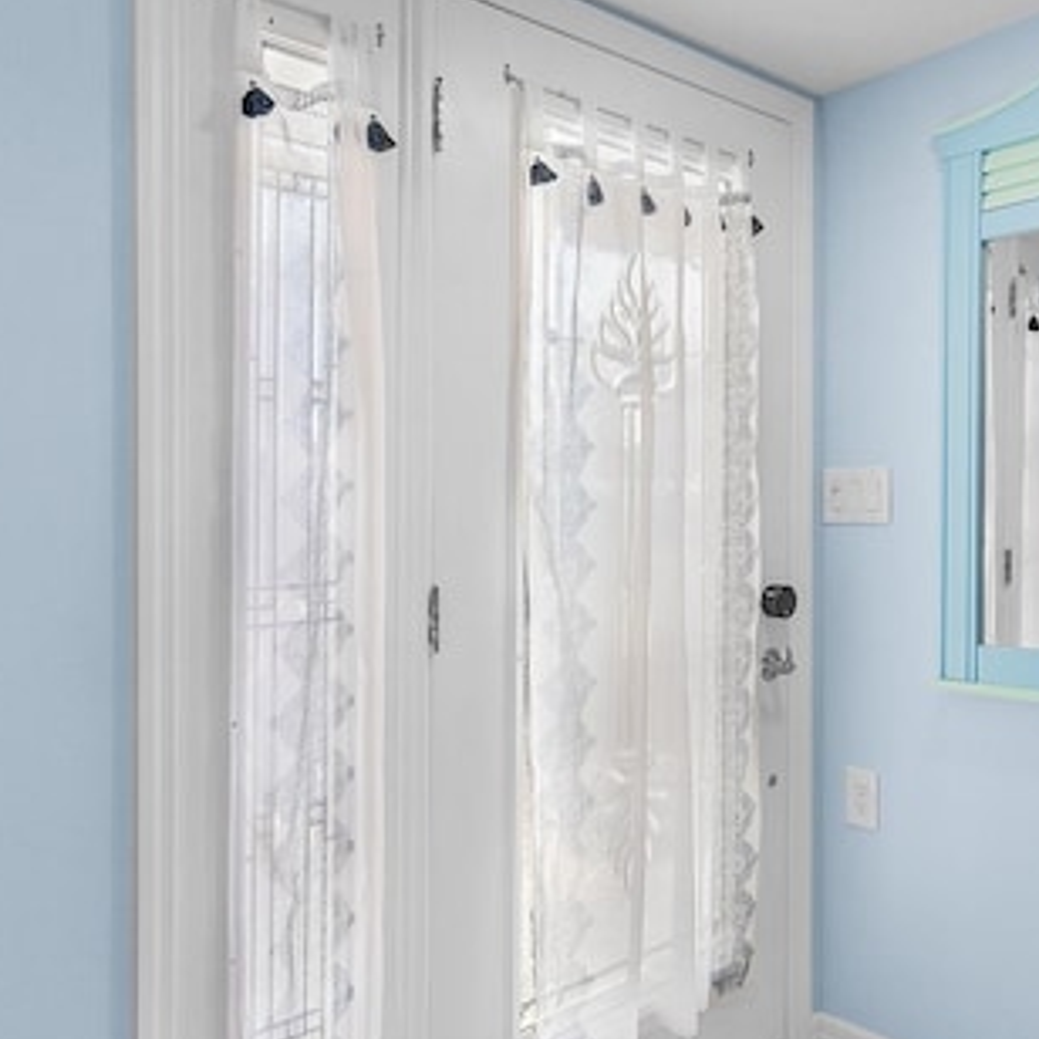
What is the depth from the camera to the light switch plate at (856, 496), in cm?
241.0
